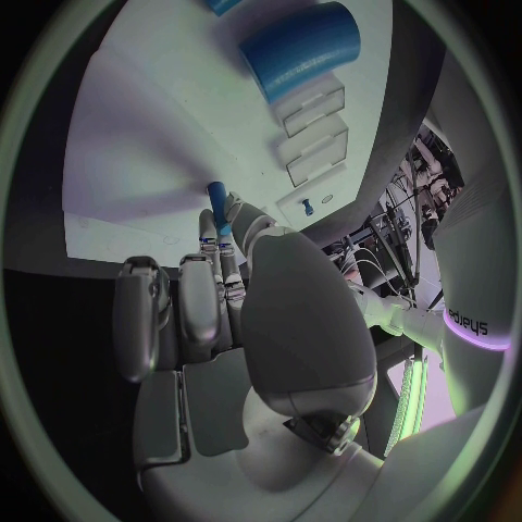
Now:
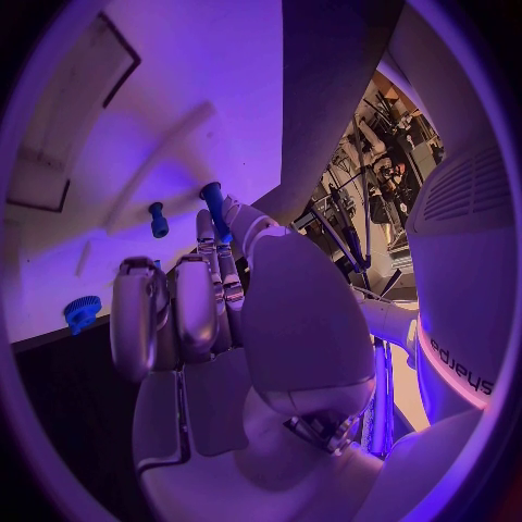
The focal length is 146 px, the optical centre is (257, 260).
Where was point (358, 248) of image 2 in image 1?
[408, 265]
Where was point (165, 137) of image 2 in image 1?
[326, 172]
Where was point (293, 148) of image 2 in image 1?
[366, 180]
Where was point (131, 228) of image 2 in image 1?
[287, 208]
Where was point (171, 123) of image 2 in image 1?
[330, 168]
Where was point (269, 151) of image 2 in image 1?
[355, 182]
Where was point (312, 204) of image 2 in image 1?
[370, 220]
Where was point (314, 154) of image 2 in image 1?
[378, 183]
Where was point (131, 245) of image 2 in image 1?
[278, 218]
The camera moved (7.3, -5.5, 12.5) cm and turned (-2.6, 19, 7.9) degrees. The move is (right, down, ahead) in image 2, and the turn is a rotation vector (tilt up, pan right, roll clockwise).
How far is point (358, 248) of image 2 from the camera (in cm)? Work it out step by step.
Same point in image 1: (408, 265)
Lens distortion: too large to triangulate
Depth ≈ 60.0 cm
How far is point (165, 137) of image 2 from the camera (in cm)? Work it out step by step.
Same point in image 1: (326, 172)
Lens distortion: too large to triangulate
Depth ≈ 6.3 cm
